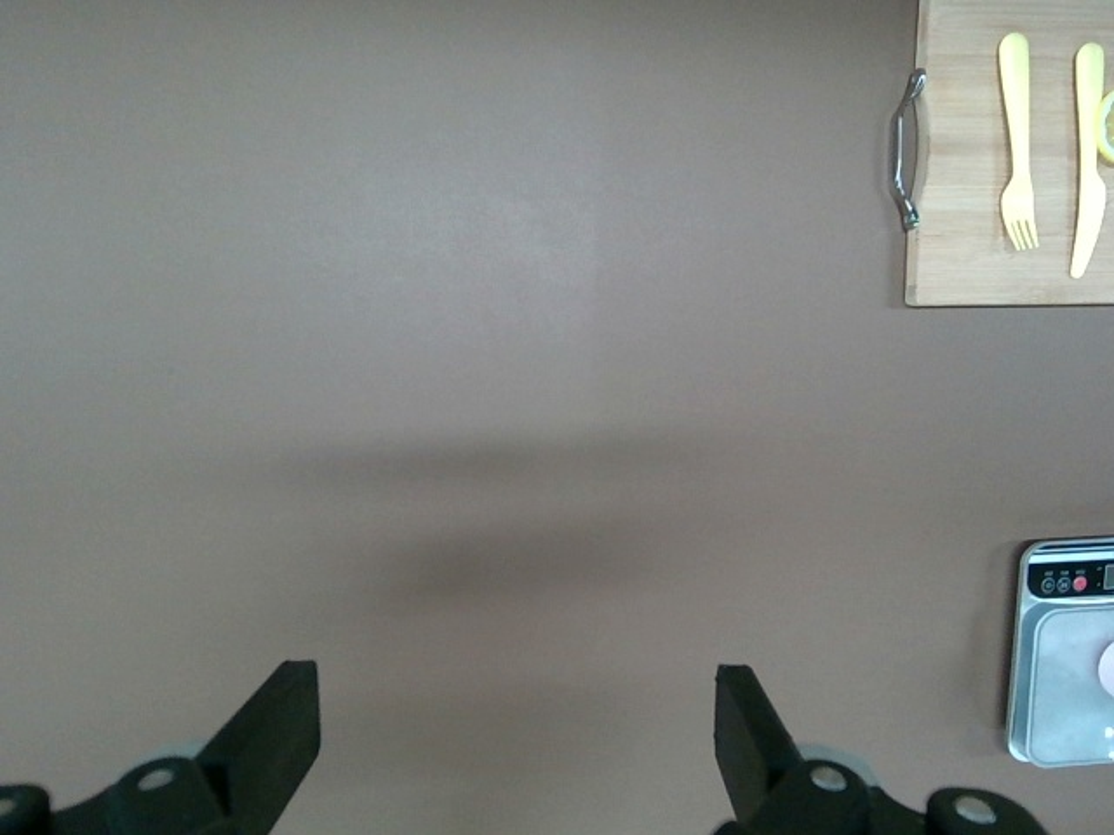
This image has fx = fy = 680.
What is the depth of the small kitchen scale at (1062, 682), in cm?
59.9
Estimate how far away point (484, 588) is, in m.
0.538
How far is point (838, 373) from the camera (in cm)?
54.0
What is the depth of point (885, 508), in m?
0.562
